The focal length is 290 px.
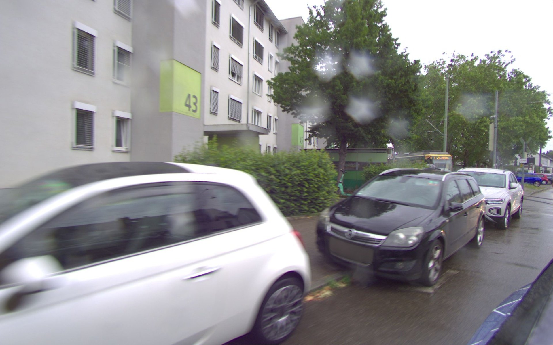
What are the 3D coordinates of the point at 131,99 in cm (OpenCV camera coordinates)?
(-596, -281, 1204)

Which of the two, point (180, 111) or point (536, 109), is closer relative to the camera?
point (180, 111)

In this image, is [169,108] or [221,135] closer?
[169,108]

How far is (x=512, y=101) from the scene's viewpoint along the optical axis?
33.1m

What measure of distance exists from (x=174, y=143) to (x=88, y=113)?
3.16 meters

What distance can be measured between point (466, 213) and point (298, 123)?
22694mm

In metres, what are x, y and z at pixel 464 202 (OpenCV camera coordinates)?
(3.32, 0.55, 4.95)

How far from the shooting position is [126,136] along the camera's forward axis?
12.0 meters

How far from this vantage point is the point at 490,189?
7757 millimetres

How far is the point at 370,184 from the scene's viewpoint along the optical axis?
5.35m

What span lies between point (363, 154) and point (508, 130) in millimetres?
33805

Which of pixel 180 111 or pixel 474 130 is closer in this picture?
pixel 180 111

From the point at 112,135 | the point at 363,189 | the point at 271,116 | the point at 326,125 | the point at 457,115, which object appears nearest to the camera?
the point at 363,189

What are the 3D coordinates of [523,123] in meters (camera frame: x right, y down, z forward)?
(29.14, -5.13, 33.19)

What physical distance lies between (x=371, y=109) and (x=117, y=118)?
10982mm

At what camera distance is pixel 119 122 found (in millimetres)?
12121

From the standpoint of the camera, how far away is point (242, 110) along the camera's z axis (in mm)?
21104

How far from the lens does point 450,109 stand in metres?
35.8

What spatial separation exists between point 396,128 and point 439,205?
16.9 metres

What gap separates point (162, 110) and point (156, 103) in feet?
1.48

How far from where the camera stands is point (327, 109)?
507 inches

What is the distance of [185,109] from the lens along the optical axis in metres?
11.9

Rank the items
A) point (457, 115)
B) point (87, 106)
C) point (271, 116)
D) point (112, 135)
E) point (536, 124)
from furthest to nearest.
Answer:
point (536, 124)
point (457, 115)
point (271, 116)
point (112, 135)
point (87, 106)
